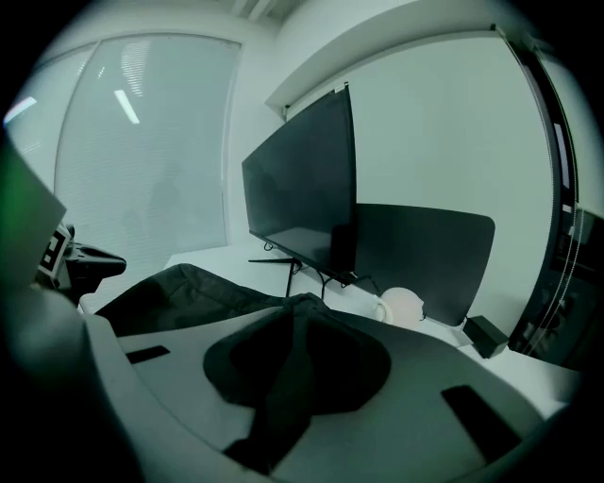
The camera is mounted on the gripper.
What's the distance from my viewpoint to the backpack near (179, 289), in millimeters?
226 millimeters from the camera.
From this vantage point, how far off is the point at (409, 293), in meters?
0.160 meters, roughly.
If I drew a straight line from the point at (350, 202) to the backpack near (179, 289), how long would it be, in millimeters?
Around 361 millimeters, point to point.
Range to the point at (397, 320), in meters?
Looks like 0.141 meters.
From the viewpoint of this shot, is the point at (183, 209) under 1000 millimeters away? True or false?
True
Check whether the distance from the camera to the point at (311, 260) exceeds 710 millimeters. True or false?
False
